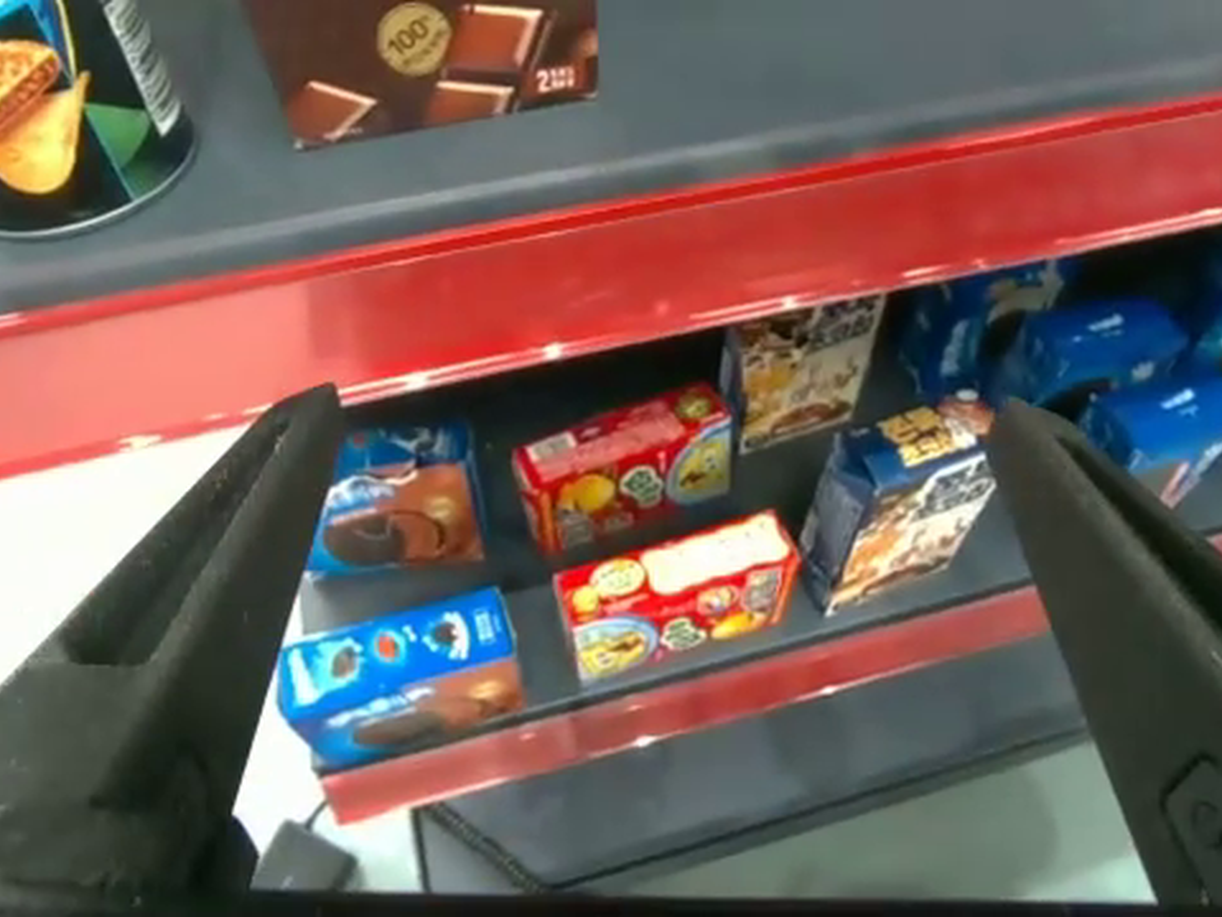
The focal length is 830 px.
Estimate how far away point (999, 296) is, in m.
0.615
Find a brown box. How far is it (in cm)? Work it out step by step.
Position in the image: (385, 64)
Edge pixels: (271, 73), (596, 73)
Apparent size = 596 - 271 = 325 px
Actual size ~ 8.9 cm
Depth = focal length * actual size / apparent size = 830 * 8.9 / 325 = 22.7 cm
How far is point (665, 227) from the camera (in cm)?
22.9
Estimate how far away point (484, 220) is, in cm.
22.7
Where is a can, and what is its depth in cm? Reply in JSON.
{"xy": [19, 90], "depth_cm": 19.4}
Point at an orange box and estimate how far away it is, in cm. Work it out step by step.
Position in the image: (696, 589)
Edge pixels: (571, 628), (797, 560)
Apparent size = sqrt((797 - 571)**2 + (628 - 560)**2) = 236 px
Actual size ~ 15.3 cm
Depth = focal length * actual size / apparent size = 830 * 15.3 / 236 = 53.8 cm
